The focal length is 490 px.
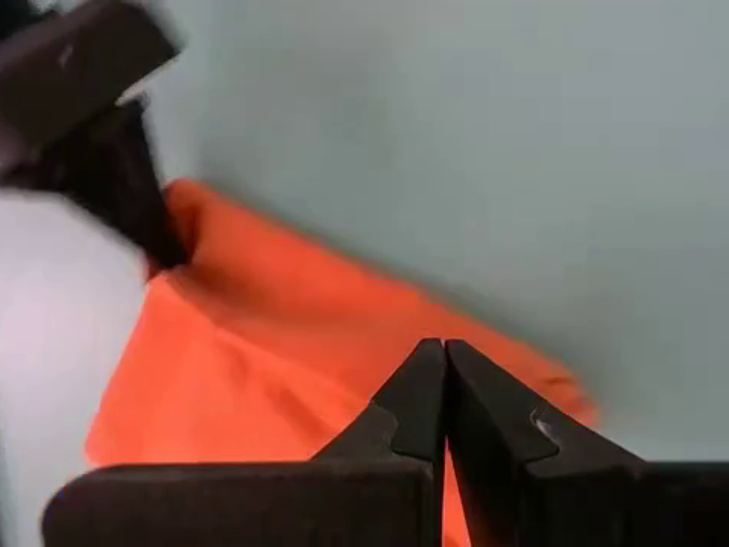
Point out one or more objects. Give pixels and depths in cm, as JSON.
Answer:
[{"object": "towel", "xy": [286, 357], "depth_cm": 18.6}]

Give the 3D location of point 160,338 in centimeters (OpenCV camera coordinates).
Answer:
(-9.4, 3.0, 23.2)

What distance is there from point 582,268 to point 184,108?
0.733ft

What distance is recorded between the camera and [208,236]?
23.2 cm

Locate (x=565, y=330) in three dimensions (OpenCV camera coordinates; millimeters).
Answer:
(57, 16, 135)

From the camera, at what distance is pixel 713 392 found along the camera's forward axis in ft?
0.37

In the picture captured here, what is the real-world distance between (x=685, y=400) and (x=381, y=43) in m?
0.15

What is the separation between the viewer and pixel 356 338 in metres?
0.18

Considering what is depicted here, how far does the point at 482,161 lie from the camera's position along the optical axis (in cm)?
15.3

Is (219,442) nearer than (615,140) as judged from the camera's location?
No

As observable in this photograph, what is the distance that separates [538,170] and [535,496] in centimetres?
10.9

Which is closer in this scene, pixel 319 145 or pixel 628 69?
pixel 628 69

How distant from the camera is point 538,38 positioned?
141 mm

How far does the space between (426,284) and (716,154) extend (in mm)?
89

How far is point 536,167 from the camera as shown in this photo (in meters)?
0.14

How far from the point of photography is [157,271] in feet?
0.75

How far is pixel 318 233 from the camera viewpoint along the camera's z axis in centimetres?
20.0

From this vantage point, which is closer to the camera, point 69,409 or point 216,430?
point 216,430
